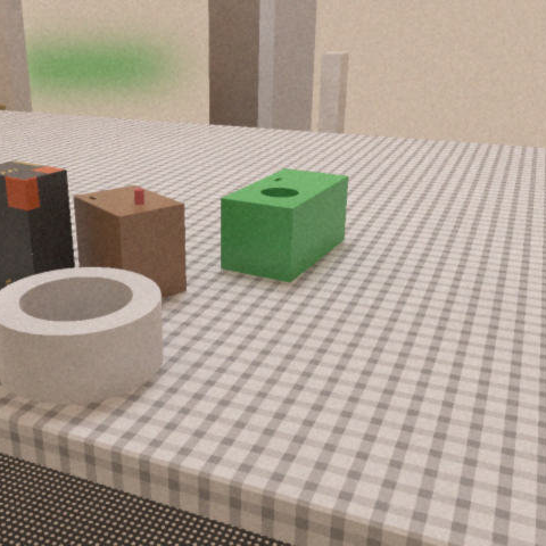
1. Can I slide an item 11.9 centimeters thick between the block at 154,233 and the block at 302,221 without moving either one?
No
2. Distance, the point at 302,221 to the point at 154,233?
13.8 centimeters
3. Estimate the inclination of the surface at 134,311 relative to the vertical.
90°
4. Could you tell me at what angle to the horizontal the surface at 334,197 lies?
90°
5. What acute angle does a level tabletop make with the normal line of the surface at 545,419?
90°
